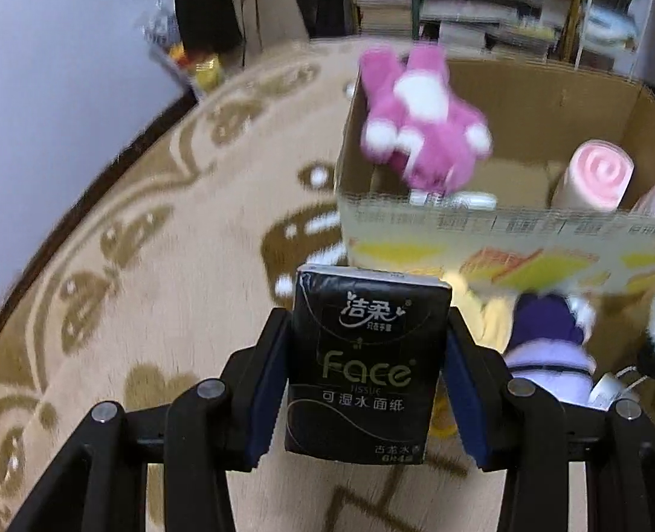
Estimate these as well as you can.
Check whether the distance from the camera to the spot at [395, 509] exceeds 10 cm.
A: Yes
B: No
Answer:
A: Yes
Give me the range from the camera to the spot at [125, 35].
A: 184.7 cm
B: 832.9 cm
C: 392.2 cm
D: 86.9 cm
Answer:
D: 86.9 cm
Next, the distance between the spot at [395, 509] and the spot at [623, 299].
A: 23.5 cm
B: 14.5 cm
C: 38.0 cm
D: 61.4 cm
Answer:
A: 23.5 cm
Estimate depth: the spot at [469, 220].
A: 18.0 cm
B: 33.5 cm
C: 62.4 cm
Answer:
A: 18.0 cm
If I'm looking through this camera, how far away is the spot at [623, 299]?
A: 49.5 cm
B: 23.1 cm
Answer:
B: 23.1 cm
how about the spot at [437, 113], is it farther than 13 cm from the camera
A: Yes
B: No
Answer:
A: Yes
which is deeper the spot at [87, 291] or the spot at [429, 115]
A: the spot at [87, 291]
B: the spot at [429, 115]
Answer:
A: the spot at [87, 291]
